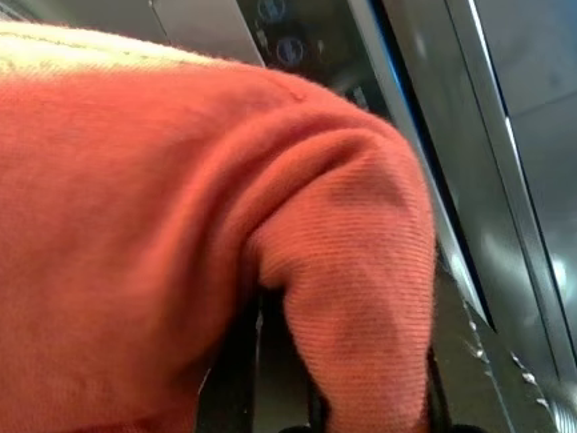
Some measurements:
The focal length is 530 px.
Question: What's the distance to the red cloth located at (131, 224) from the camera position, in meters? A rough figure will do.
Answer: 0.10 meters

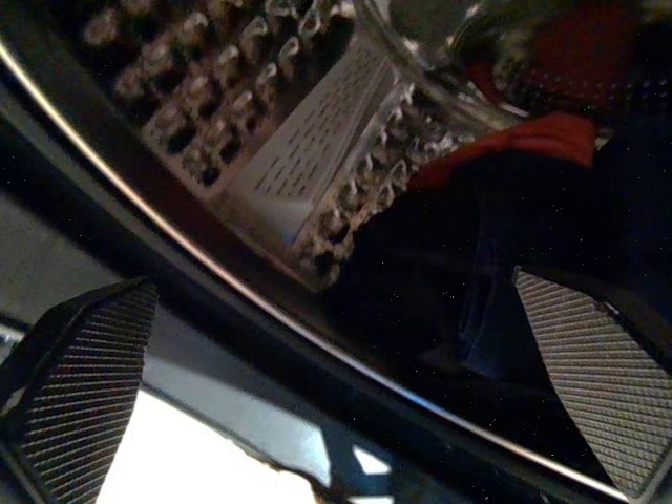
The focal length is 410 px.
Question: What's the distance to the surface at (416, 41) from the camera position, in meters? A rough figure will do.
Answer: 0.39 meters

